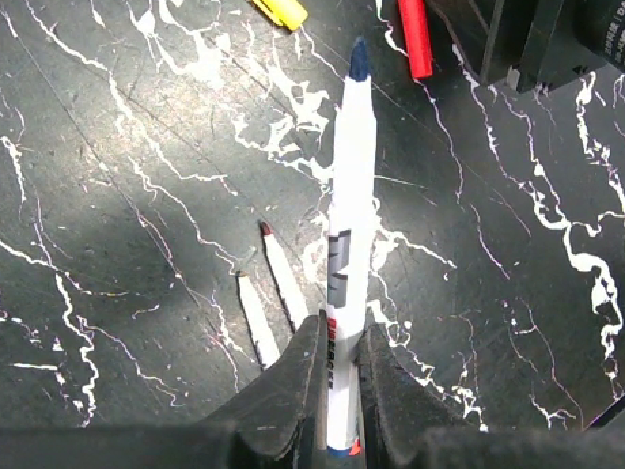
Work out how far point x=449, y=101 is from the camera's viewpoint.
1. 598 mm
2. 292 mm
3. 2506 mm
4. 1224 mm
2.
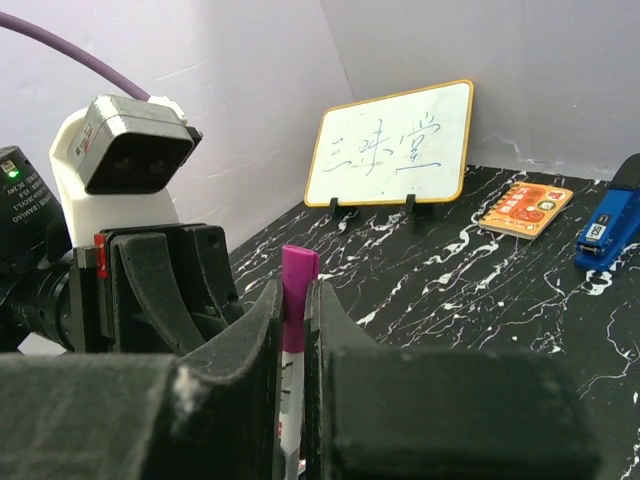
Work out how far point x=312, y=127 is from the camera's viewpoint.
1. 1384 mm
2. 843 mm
2.
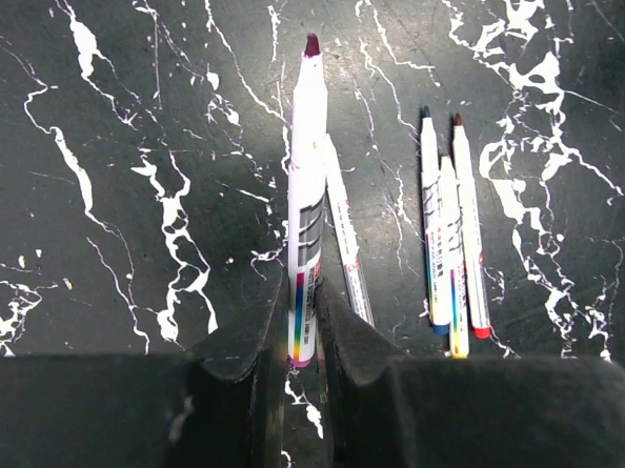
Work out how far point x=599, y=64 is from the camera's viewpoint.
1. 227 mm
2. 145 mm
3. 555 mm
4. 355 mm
1.
